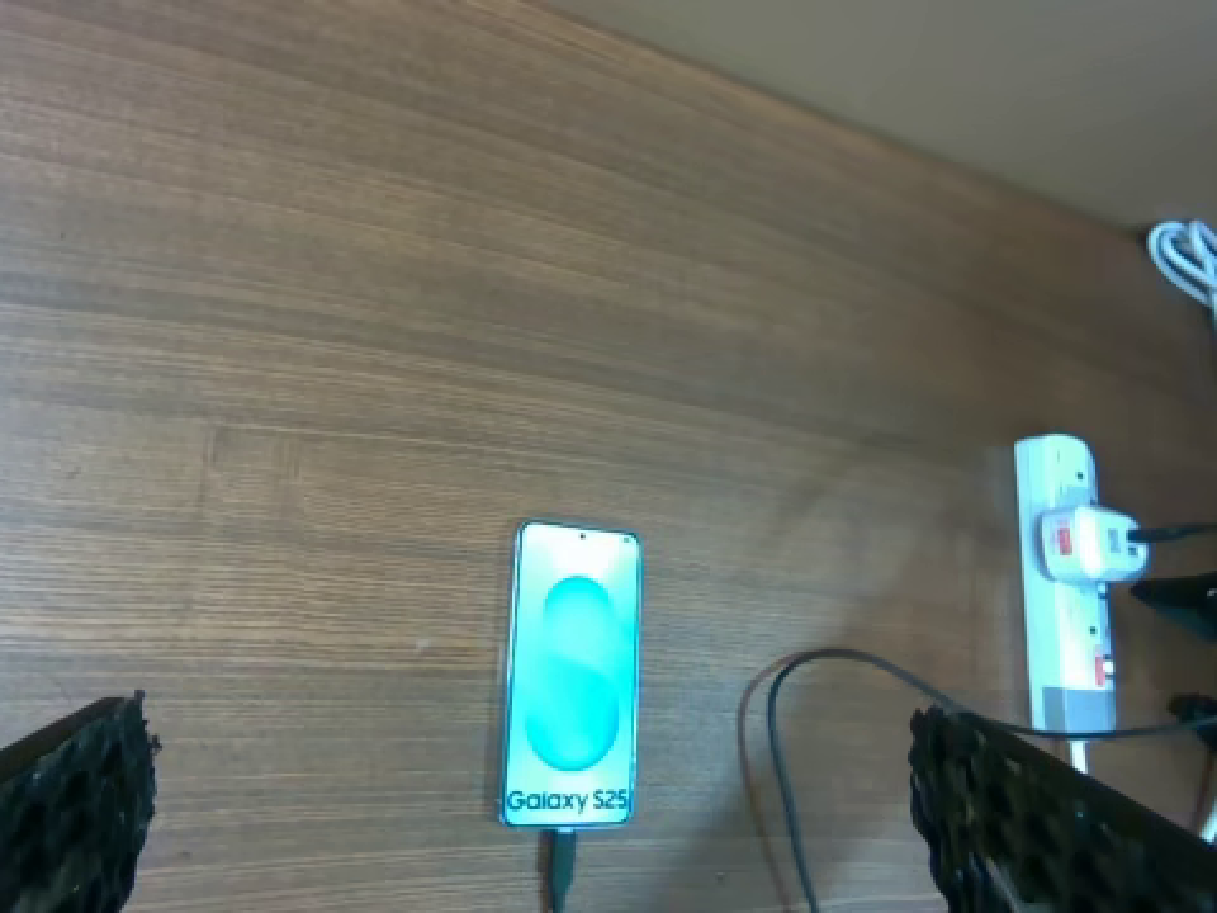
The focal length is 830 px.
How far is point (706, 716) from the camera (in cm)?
44.3
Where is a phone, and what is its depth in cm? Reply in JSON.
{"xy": [579, 561], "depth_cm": 42.1}
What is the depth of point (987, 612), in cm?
54.7
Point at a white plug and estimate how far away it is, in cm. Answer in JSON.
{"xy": [1091, 554], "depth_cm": 52.2}
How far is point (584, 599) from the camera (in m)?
0.42
